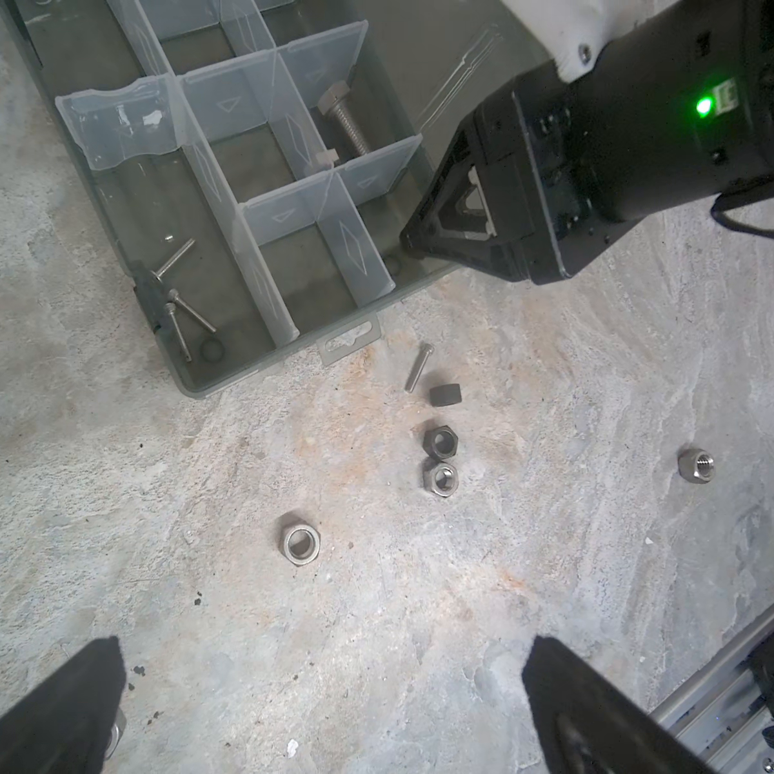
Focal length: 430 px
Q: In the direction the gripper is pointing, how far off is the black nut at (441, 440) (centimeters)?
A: Something like 20.1 centimeters.
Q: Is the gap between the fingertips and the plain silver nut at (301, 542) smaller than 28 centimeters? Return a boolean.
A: True
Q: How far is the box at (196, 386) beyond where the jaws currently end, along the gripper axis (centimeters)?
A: It's 18.0 centimeters.
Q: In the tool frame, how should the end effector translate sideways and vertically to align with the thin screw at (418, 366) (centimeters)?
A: The sideways and vertical offset from the gripper's axis to the thin screw at (418, 366) is 6.8 centimeters right and 2.5 centimeters down.
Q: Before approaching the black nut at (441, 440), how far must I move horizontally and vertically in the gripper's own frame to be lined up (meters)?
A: The in-plane displacement from the gripper axis to the black nut at (441, 440) amounts to 0.083 meters right and 0.069 meters down.
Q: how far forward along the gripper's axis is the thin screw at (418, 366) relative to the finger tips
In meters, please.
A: Looks like 0.224 meters.
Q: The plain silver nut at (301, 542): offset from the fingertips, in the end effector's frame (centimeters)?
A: The fingertips will meet the plain silver nut at (301, 542) after a gripper-frame move of 1.4 centimeters left, 10.6 centimeters down and 14.9 centimeters forward.
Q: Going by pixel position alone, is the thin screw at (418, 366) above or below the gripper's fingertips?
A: The thin screw at (418, 366) appears above the gripper's fingertips in the picture.
